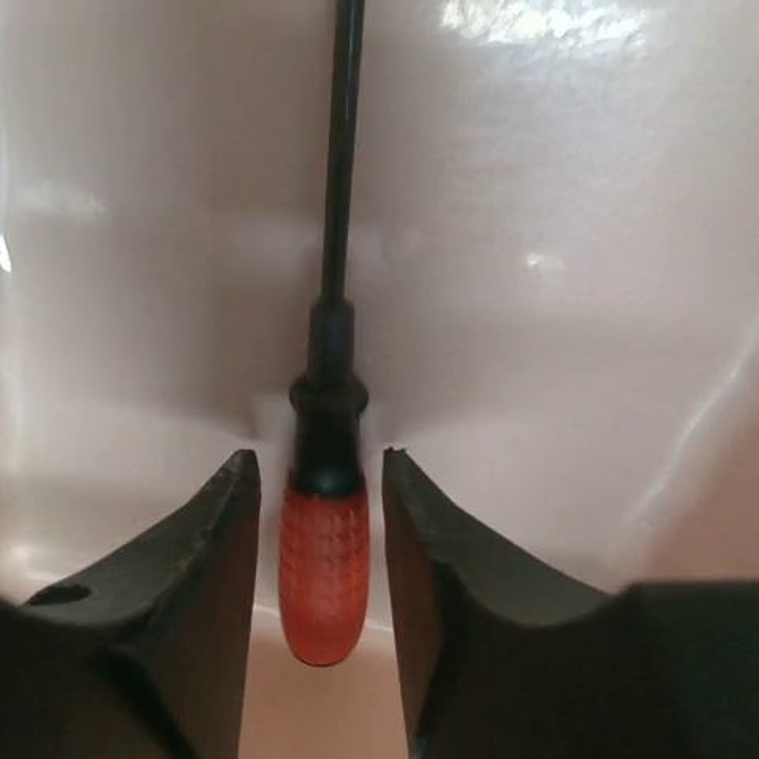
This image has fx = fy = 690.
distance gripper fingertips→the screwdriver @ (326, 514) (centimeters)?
1.1 cm
